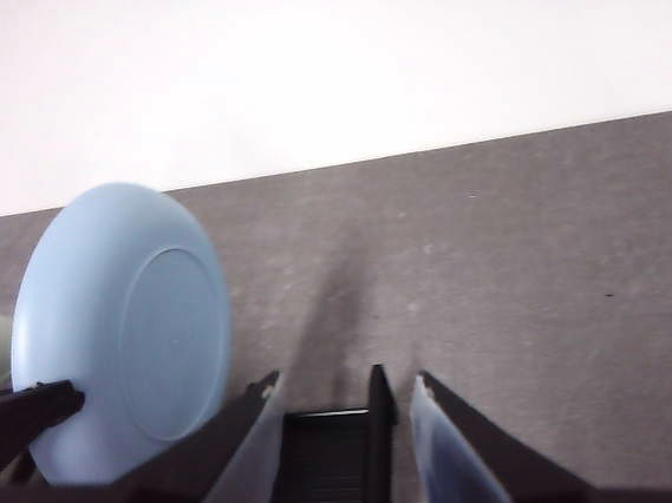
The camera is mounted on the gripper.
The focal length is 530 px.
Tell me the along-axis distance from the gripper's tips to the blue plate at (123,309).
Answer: 14.0cm
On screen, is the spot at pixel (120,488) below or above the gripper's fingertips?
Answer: below
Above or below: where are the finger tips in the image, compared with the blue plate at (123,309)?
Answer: below
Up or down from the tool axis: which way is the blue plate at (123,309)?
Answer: down
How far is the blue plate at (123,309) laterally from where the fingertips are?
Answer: 11.8cm left
